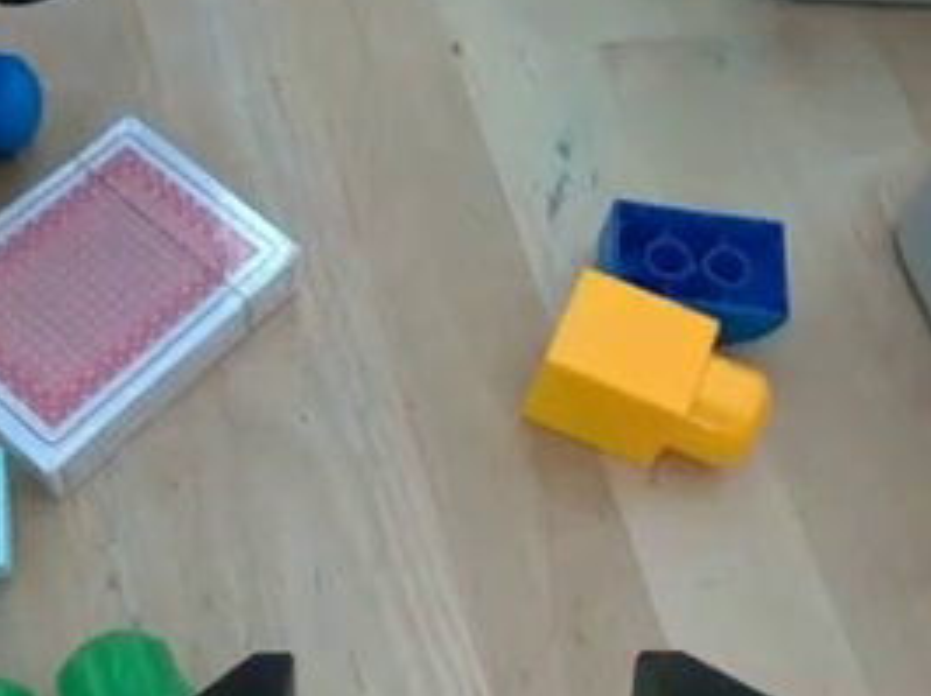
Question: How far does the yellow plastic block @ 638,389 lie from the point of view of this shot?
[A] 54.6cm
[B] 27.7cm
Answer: B

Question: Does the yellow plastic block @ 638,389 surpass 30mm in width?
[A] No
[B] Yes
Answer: B

